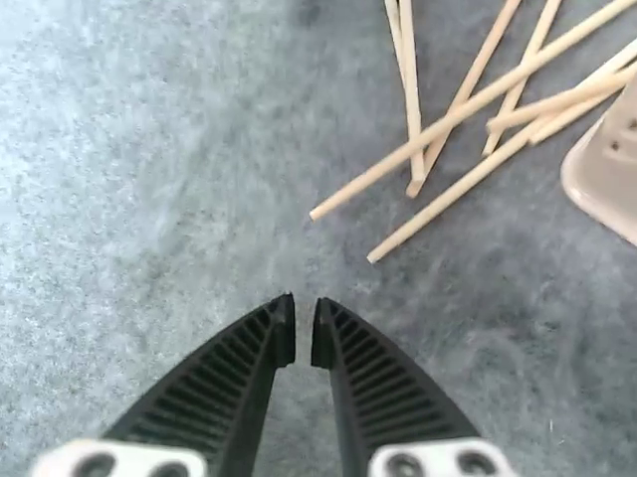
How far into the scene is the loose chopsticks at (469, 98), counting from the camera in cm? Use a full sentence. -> The distance from the camera to the loose chopsticks at (469, 98) is 22.5 cm.
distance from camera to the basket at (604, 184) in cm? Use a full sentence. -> The range from the camera to the basket at (604, 184) is 17.4 cm.
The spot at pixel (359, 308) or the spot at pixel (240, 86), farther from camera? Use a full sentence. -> Comparing the spot at pixel (359, 308) with the spot at pixel (240, 86), the object at greater depth is the spot at pixel (240, 86).
